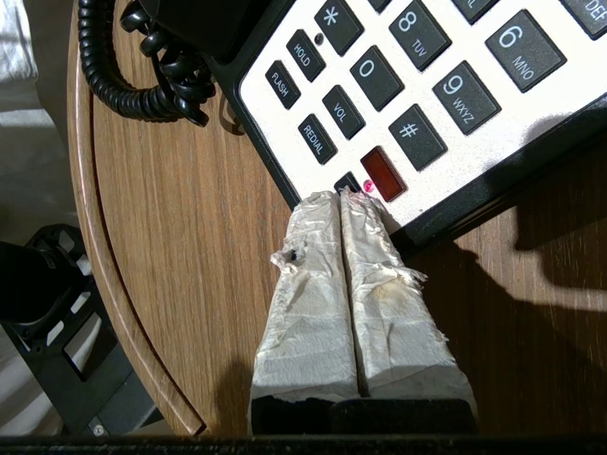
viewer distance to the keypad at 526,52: 8.8 centimeters
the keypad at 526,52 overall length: 1.5 centimeters
